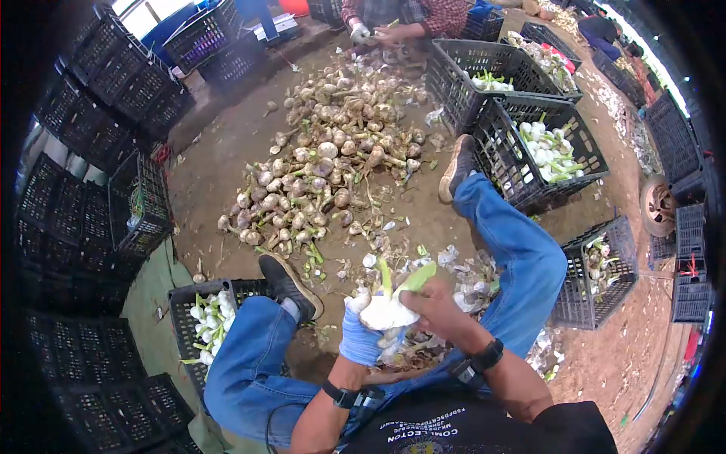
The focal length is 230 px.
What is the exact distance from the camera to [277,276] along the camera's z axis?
2.152ft

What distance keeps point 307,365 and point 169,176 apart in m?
1.113

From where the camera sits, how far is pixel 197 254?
0.773 meters

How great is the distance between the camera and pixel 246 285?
0.588 m

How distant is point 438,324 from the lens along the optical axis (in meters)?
0.324

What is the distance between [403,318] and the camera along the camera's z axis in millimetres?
326

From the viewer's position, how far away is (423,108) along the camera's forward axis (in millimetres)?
827

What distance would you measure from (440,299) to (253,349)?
1.254ft

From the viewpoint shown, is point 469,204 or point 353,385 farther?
point 469,204

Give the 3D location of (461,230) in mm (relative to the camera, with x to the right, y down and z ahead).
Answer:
(305, -9, 712)

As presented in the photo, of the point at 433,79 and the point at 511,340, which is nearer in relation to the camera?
the point at 511,340

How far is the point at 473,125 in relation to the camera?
69.5cm

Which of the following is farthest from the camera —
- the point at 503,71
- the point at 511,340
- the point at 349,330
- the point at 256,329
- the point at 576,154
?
the point at 503,71

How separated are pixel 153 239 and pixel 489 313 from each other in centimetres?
127.5

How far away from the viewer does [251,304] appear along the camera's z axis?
53.0 cm

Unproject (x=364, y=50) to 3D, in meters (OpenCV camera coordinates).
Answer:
(-0.017, -0.933, 0.916)

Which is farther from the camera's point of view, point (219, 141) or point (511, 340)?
point (219, 141)

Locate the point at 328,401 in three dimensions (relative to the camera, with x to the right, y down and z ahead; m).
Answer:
(-0.066, 0.282, 0.311)

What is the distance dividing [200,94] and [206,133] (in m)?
0.273

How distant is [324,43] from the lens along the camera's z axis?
0.934 meters

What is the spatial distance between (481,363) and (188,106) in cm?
150.2

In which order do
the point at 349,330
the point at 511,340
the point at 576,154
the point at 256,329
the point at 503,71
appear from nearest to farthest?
the point at 349,330 → the point at 511,340 → the point at 256,329 → the point at 576,154 → the point at 503,71

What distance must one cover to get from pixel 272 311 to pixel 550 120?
1.158 meters
